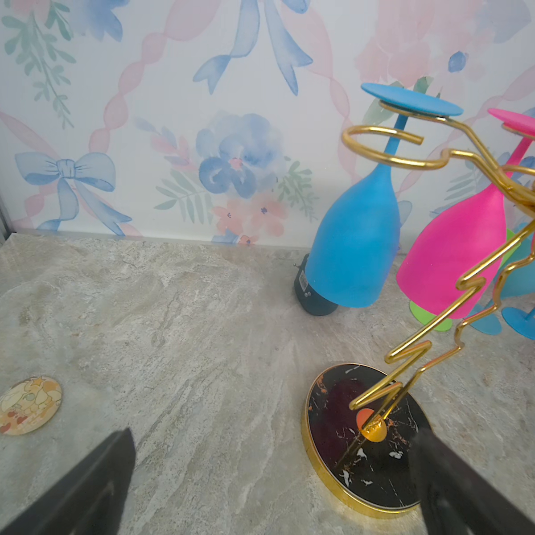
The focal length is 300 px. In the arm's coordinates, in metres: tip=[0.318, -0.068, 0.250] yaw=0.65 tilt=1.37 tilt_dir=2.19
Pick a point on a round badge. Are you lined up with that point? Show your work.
Round badge: at (26, 405)
Where the gripper would land if lowered vertically: below the picture
Offset right in the picture ≈ -0.212 m
Offset up in the picture ≈ 0.123 m
Picture right, in the arm's axes = (cos(yaw), sin(yaw)) = (cos(0.65), sin(0.65)) = (0.796, 0.605)
Picture up, in the arm's axes = (-sin(yaw), cos(yaw)) = (-0.605, 0.796)
Move = offset right × picture right + offset up × picture up = -0.212 × (0.796, 0.605) + 0.123 × (-0.605, 0.796) = (-0.243, -0.030) m
Goal = tip + move = (0.318, -0.068) + (-0.243, -0.030) = (0.075, -0.098) m
Length of the move = √((-0.243)² + (-0.030)²) = 0.245 m
Lined up (within 0.02 m)? 0.245 ≥ 0.02, so no
